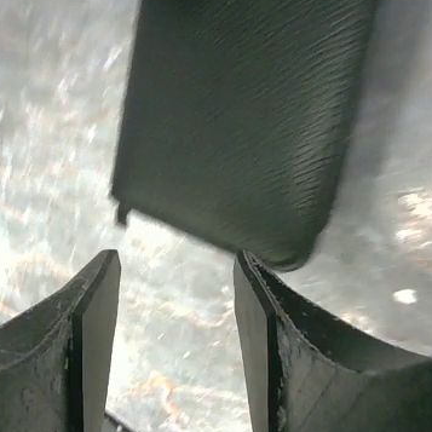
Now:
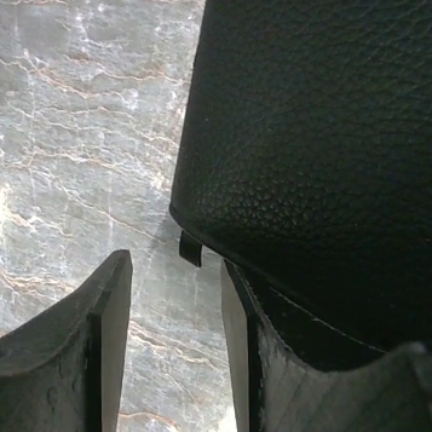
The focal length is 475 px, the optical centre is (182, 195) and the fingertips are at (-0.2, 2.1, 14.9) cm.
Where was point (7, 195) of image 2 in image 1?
[11, 197]
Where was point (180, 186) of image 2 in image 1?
[118, 178]
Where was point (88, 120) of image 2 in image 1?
[65, 145]
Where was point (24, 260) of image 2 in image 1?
[19, 244]
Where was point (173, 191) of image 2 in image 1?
[113, 182]
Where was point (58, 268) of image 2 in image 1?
[42, 247]
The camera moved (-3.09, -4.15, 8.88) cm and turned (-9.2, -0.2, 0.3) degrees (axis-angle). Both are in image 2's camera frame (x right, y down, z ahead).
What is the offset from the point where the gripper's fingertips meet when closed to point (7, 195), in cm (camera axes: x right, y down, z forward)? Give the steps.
In image 1: (11, 197)
Lens distortion: small
Corrected for the turn = (11, 197) rotated by (9.2, 0.2, -0.3) degrees = (11, 121)
Shift in y = 121 - 195 = -74 px
Pixels from centre = 121 - 195 = -74 px
Depth = (focal length * move down - pixels from centre * move ahead) / shift = (475 * (-4.15) - (-74) * 8.88) / (-74) = (-1971.25 - (-657.12)) / (-74) = -1314.13 / (-74) = 17.8 cm
Right of the camera = (x - centre x) * depth / focal length = (7 - 182) * 17.8 / 475 = -6.6 cm
Down from the camera = (y - centre y) * depth / focal length = (195 - 195) * 17.8 / 475 = 0.0 cm
From the fingertips = (right, down, depth) - fingertips = (-6.6, 0.0, 17.8) - (-0.2, 2.1, 14.9) = (-6.4, -2.1, 2.9) cm
Between the fingers? no
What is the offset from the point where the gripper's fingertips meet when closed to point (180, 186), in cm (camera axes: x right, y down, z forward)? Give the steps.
In image 1: (118, 178)
Lens distortion: small
Corrected for the turn = (118, 178) rotated by (9.2, 0.2, -0.3) degrees = (118, 101)
Shift in y = 101 - 186 = -85 px
Pixels from centre = 101 - 195 = -94 px
Depth = (focal length * move down - pixels from centre * move ahead) / shift = (475 * (-4.15) - (-94) * 8.88) / (-85) = (-1971.25 - (-834.72)) / (-85) = -1136.53 / (-85) = 13.4 cm
Right of the camera = (x - centre x) * depth / focal length = (180 - 182) * 13.4 / 475 = -0.1 cm
Down from the camera = (y - centre y) * depth / focal length = (186 - 195) * 13.4 / 475 = -0.3 cm
From the fingertips = (right, down, depth) - fingertips = (-0.1, -0.3, 13.4) - (-0.2, 2.1, 14.9) = (0.1, -2.4, -1.5) cm
Between the fingers? no
